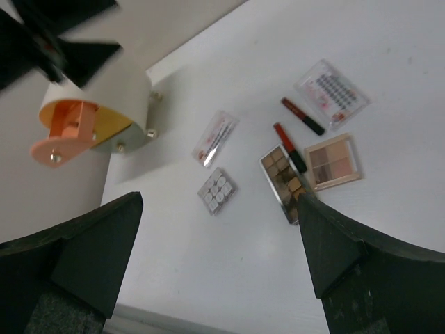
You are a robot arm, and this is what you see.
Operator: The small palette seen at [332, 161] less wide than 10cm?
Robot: Yes.
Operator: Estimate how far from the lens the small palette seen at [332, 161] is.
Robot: Around 389mm.
